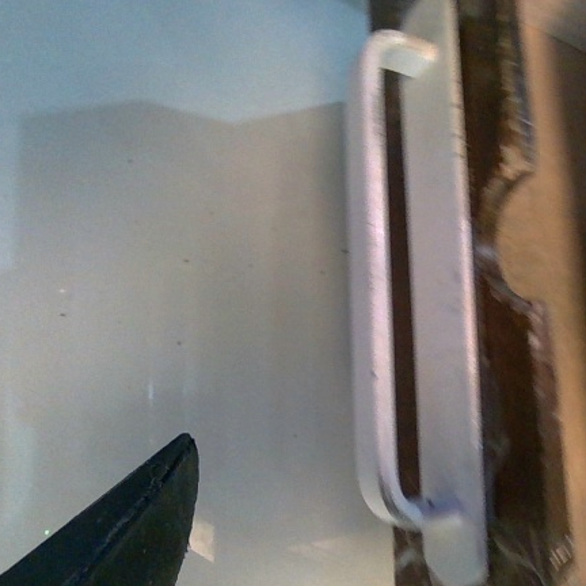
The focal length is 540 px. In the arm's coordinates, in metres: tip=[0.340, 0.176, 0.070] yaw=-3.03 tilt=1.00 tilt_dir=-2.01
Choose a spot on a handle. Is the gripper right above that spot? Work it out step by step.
Handle: pixel (419, 53)
Where the gripper would land: (94, 467)
Error right in the image ~ 0.044 m
Error up in the image ~ 0.147 m
Image right, in the arm's axes = (cos(yaw), sin(yaw)) = (cos(-3.03), sin(-3.03)) = (-0.994, -0.111)
Image up, in the arm's axes = (-sin(yaw), cos(yaw)) = (0.111, -0.994)
Move = error right * image right + error up * image up = 0.044 * (-0.994, -0.111) + 0.147 * (0.111, -0.994) = (-0.027, -0.151) m
New position = tip + move = (0.340, 0.176) + (-0.027, -0.151) = (0.313, 0.025) m
Length of the move = sqrt((-0.027)**2 + (-0.151)**2) = 0.153 m
Lined up (within 0.02 m)? 0.153 >= 0.02, so no
